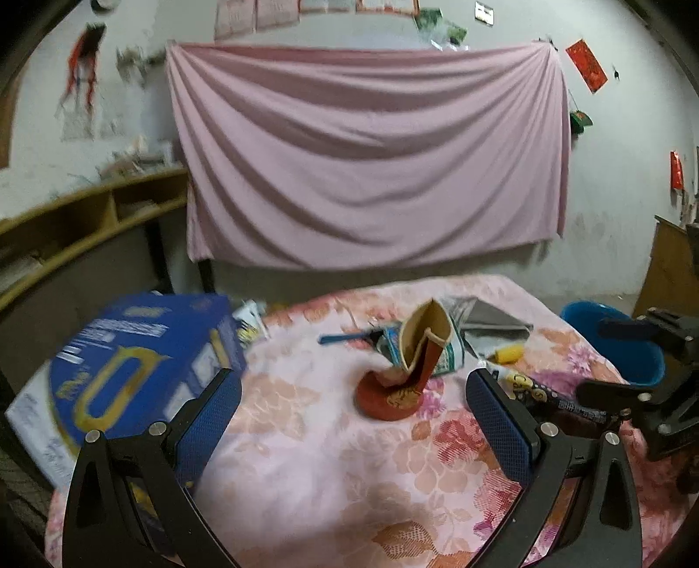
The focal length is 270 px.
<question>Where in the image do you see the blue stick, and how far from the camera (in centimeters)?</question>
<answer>345,337, 27 cm</answer>
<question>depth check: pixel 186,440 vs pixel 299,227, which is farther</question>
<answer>Pixel 299,227.</answer>
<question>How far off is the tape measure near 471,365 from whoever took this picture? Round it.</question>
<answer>Can't see any tape measure.</answer>
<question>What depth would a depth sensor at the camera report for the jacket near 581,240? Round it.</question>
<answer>Not in the image.</answer>
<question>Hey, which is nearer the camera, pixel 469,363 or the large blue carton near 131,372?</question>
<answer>The large blue carton near 131,372.</answer>
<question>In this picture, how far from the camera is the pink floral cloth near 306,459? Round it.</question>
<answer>Approximately 14 cm.</answer>
